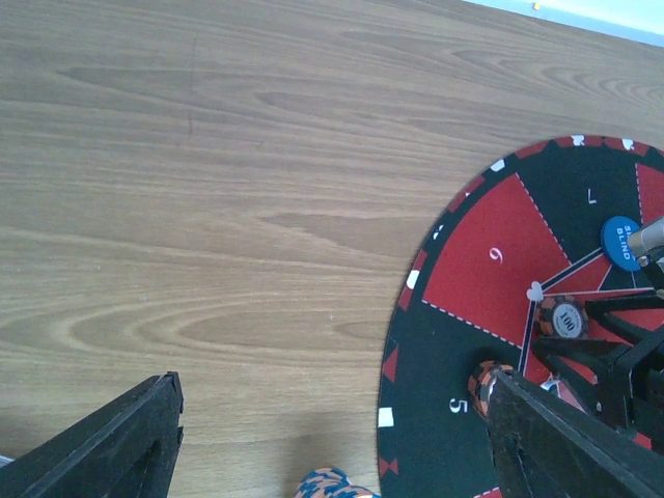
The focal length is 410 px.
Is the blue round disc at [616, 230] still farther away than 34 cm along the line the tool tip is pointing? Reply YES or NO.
NO.
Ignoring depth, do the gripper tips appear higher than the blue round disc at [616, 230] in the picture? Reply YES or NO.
NO.
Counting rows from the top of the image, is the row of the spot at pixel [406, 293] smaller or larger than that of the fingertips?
Smaller.
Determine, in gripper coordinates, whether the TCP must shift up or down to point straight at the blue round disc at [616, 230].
down
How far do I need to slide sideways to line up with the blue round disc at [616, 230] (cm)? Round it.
25 right
